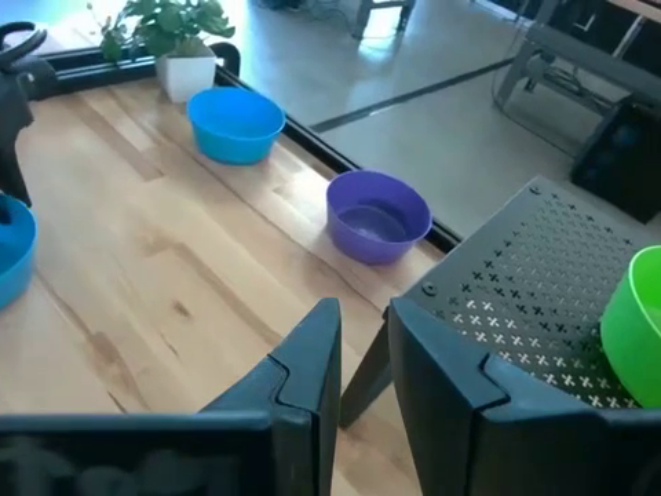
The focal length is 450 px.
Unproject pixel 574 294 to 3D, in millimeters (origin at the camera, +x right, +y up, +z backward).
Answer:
(159, -30, -289)

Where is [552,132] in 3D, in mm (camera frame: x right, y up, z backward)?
(1430, 739, -2859)

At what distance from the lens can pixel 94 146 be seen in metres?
0.519

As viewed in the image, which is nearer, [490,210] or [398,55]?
[490,210]

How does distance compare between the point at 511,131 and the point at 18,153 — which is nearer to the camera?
the point at 18,153

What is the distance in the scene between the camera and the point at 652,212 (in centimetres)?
233.2

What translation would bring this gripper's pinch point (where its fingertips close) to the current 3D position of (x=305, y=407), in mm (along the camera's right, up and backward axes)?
(-14, -3, 50)

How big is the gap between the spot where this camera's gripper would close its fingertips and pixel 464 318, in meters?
0.160

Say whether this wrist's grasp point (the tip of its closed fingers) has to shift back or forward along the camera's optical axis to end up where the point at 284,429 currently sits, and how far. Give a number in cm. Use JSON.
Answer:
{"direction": "back", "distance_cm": 6.9}

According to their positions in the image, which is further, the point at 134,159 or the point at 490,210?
the point at 490,210

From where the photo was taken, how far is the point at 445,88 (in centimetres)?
302.2

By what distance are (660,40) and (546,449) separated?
3139 mm

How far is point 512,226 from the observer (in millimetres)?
326

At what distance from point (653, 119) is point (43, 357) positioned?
2648 mm

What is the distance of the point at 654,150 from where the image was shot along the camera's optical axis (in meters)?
2.205

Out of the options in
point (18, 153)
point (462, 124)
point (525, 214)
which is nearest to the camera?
point (525, 214)

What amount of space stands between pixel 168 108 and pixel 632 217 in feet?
8.409

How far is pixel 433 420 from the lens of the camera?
0.078 metres

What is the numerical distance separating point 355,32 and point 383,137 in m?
1.441

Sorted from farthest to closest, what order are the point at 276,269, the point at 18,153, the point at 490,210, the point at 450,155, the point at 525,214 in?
the point at 450,155 → the point at 490,210 → the point at 18,153 → the point at 276,269 → the point at 525,214

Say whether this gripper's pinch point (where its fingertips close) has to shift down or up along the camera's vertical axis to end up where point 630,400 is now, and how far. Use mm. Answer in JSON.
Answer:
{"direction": "down", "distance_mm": 64}

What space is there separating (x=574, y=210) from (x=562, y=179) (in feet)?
7.927

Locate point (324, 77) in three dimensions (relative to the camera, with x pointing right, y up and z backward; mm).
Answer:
(-37, 1046, -2749)

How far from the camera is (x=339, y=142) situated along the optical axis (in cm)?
225.8

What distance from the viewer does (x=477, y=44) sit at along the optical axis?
12.503 ft

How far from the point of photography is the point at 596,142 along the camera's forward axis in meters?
2.341

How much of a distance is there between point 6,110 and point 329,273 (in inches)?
11.71
